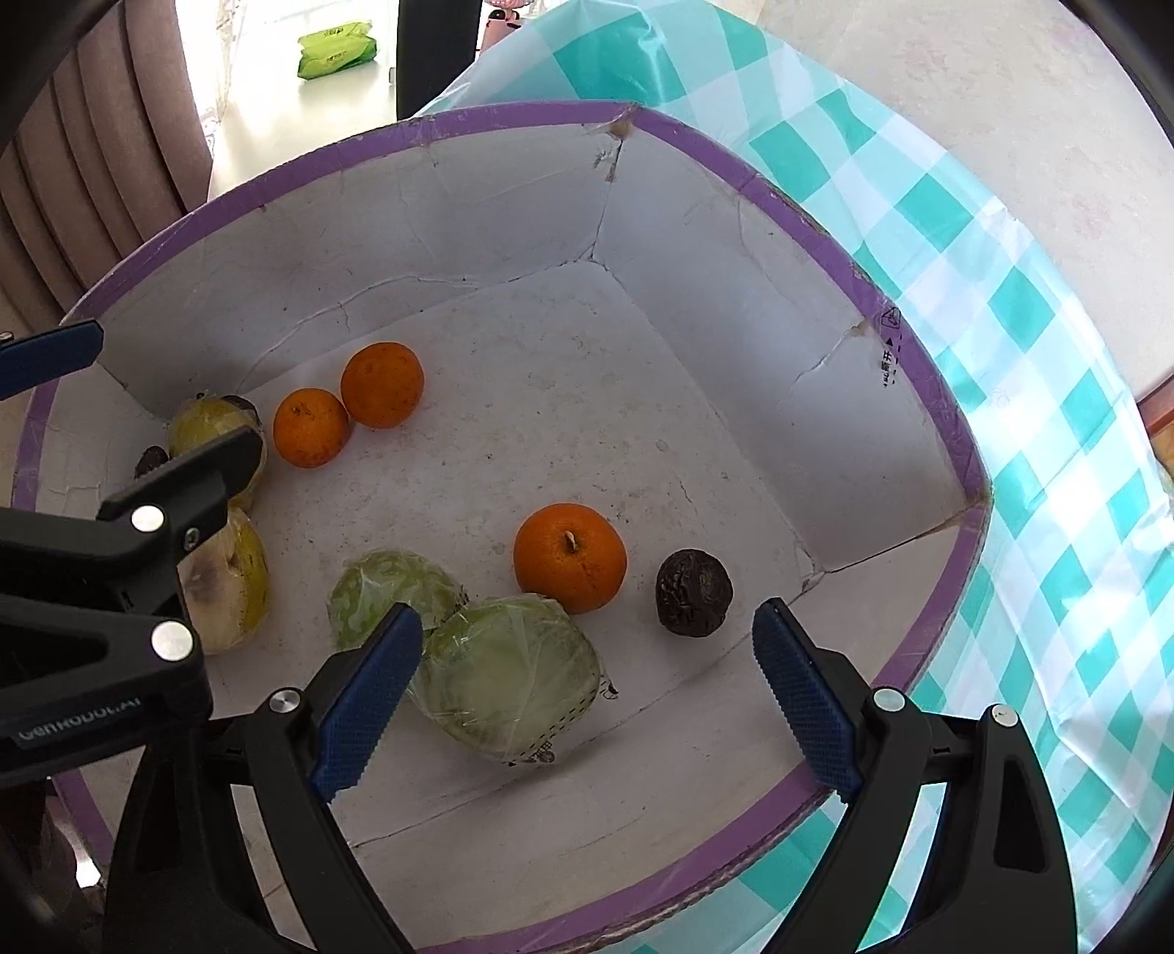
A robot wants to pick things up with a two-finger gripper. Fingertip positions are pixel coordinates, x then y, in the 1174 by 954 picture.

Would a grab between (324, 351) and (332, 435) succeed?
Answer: No

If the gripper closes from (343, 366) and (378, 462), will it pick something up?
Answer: Yes

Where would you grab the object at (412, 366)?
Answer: [[338, 375], [368, 459]]

